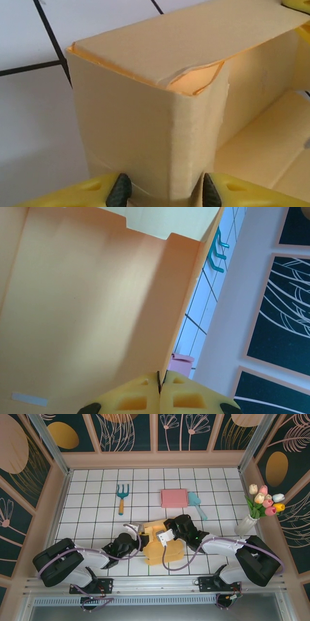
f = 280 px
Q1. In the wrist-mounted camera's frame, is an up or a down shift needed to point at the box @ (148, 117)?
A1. up

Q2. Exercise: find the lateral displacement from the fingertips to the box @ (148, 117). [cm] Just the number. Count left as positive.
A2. +0.5

